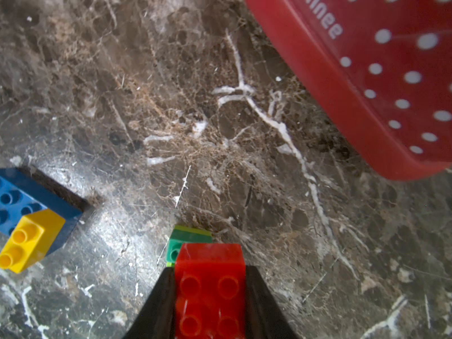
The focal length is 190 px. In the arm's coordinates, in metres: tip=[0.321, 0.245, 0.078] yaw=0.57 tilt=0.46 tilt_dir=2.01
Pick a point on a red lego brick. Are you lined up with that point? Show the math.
Red lego brick: at (210, 287)
Going straight down, the gripper lands at: (211, 276)
Gap right in the image ≈ -0.002 m
Gap up in the image ≈ 0.002 m
Image right, in the arm's axes = (cos(yaw), sin(yaw)) = (cos(0.57), sin(0.57)) = (0.842, 0.540)
Image up, in the arm's axes = (-sin(yaw), cos(yaw)) = (-0.540, 0.842)
Move = gap right * image right + gap up * image up = -0.002 * (0.842, 0.540) + 0.002 * (-0.540, 0.842) = (-0.003, 0.001) m
Target = tip + move = (0.321, 0.245) + (-0.003, 0.001) = (0.318, 0.246) m
Distance to move = sqrt((-0.003)^2 + 0.001^2) = 0.003 m
Lined up (within 0.02 m)? 0.003 < 0.02, so yes
